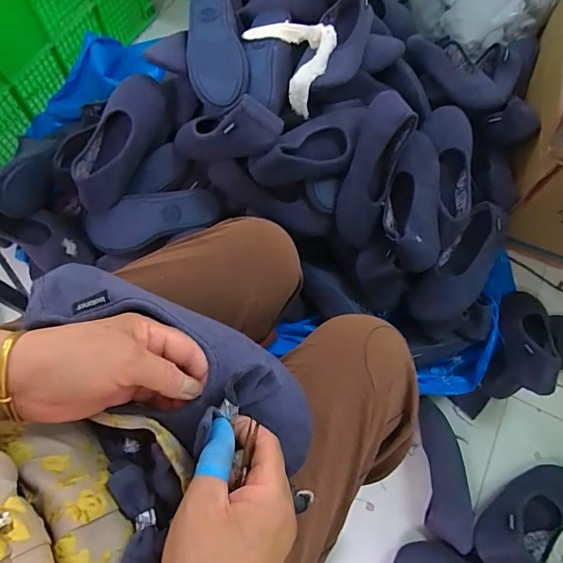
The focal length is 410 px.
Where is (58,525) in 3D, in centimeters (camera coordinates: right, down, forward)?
(-13.4, 14.7, 24.8)

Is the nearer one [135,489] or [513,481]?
[135,489]

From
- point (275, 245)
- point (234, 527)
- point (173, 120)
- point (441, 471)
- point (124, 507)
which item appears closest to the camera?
point (234, 527)

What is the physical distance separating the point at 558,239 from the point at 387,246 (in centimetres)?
41.7

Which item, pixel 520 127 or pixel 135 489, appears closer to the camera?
pixel 135 489

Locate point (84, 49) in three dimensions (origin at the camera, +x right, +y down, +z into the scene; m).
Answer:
(-0.480, -0.566, 1.003)

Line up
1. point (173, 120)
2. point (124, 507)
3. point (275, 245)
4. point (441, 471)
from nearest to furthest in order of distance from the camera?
point (124, 507) < point (275, 245) < point (441, 471) < point (173, 120)

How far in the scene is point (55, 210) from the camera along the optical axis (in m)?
0.838

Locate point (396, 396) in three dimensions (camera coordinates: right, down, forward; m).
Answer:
(0.103, 0.103, 0.369)

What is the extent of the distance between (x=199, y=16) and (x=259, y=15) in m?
0.114

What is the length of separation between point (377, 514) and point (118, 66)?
3.826 ft

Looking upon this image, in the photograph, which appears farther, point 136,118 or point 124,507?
point 136,118

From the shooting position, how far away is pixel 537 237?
34.92 inches

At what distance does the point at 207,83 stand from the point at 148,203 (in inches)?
9.44

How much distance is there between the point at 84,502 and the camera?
0.854ft

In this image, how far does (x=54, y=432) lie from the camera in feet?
0.975

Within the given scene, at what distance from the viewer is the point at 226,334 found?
34.1cm

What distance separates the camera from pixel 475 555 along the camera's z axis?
2.200ft

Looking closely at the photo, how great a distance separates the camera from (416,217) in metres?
0.680

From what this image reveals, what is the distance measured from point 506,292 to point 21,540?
0.933 m

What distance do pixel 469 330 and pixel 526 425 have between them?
0.782 ft

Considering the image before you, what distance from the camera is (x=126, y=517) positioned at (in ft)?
0.898

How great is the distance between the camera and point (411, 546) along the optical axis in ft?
2.305
